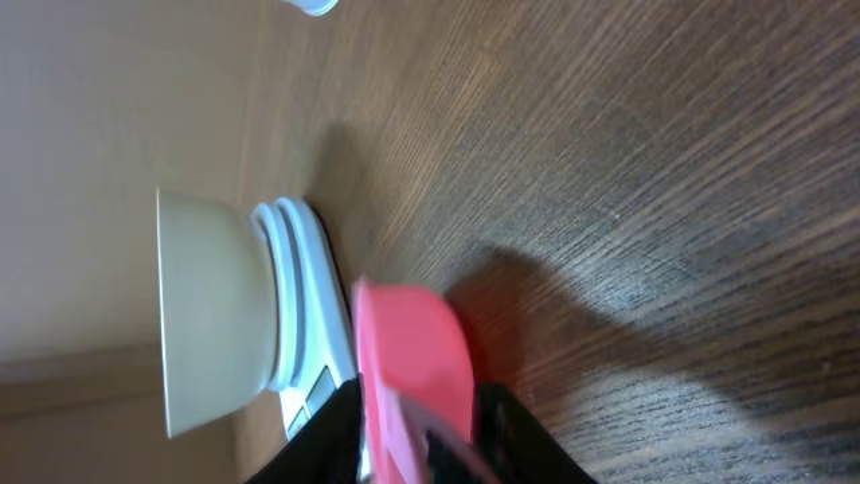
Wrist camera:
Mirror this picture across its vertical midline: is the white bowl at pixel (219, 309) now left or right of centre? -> right
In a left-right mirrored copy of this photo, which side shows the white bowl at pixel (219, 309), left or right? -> right
